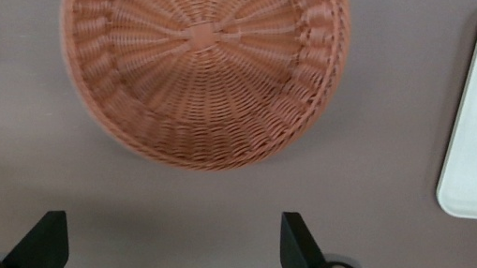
- Is the separation between the round reddish-brown woven wicker basket at [206, 15] and the tool tip below 10 cm? (Y/N)
- N.
